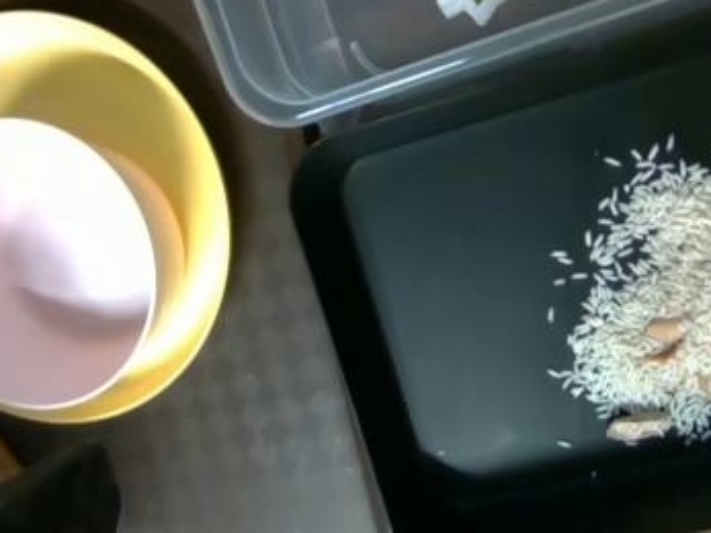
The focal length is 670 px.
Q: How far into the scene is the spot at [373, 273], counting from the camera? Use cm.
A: ~30.0 centimeters
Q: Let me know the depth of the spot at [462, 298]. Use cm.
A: ~29.1 centimeters
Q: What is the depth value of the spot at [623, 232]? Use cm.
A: ~26.7 centimeters
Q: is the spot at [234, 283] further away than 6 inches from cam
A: yes
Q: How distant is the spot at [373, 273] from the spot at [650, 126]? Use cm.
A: ~13.3 centimeters
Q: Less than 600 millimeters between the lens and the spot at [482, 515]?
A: yes
